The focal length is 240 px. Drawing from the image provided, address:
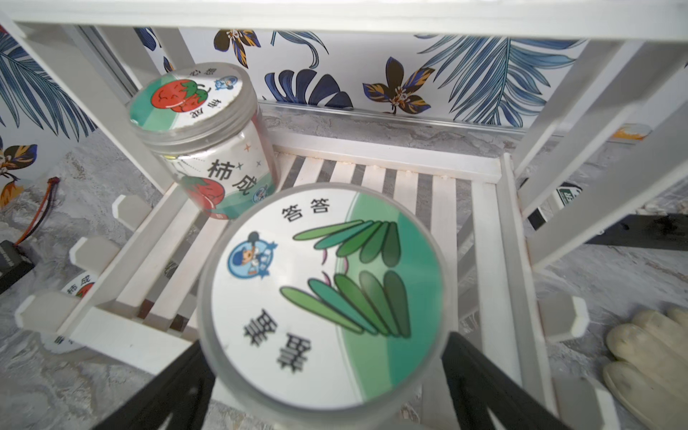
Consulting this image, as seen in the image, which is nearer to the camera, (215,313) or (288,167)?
(215,313)

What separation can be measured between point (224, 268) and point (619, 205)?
0.17m

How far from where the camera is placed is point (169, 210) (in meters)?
0.21

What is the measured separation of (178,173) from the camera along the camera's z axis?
0.555 feet

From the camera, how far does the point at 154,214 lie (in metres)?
0.20

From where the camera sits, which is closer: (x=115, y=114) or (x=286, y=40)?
(x=115, y=114)

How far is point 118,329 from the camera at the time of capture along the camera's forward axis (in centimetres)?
15.4

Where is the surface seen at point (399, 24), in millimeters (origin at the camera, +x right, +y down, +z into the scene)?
(20, -53, 73)

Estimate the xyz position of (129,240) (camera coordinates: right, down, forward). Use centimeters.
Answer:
(-15.8, 2.2, 18.6)

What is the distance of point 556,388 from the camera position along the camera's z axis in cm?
12.0

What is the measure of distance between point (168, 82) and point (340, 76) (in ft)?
1.25

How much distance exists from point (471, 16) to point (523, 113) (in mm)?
512

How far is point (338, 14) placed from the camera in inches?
2.96

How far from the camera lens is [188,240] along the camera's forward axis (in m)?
0.21

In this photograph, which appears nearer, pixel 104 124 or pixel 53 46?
pixel 53 46

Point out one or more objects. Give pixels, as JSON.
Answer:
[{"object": "seed container", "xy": [323, 283]}]

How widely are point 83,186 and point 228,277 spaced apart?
0.55m

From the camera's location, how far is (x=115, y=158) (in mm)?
472
